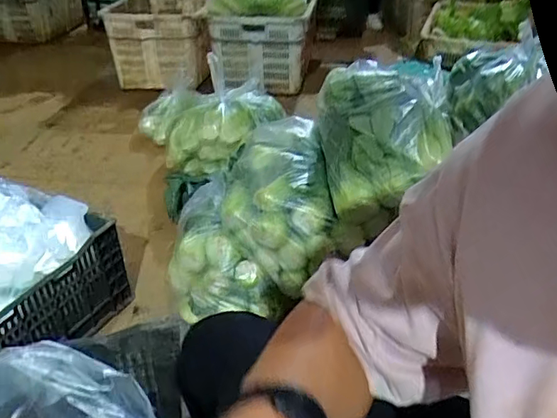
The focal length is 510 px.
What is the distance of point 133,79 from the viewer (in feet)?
7.92

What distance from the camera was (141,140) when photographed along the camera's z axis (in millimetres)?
1911

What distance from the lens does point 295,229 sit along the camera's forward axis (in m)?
0.95

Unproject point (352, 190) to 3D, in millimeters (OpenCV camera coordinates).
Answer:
(134, -34, 911)

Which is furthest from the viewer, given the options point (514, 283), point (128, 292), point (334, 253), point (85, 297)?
point (128, 292)

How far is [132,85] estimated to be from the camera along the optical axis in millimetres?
2427

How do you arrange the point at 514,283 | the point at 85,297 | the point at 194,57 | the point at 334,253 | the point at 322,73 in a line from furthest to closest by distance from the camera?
1. the point at 322,73
2. the point at 194,57
3. the point at 85,297
4. the point at 334,253
5. the point at 514,283

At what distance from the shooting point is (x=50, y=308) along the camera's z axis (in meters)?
0.99

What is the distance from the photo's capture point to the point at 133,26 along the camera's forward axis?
2324mm

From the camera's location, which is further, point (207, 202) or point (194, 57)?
point (194, 57)

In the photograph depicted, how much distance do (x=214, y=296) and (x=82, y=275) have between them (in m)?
0.28

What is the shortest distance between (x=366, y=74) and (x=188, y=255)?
49.7 cm

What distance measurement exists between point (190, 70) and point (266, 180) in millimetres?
1595

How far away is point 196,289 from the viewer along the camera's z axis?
3.349ft

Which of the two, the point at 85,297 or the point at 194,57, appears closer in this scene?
the point at 85,297

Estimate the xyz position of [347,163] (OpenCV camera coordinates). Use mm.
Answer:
(126, -85, 932)

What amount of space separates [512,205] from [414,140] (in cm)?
60.7

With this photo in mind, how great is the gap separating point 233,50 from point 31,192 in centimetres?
128.4

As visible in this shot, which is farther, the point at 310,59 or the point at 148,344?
the point at 310,59

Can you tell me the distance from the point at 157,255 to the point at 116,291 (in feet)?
0.73

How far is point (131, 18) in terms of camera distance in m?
2.27

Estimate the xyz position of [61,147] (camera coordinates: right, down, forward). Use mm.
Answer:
(-848, -240, 1975)

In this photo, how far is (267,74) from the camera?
90.97 inches
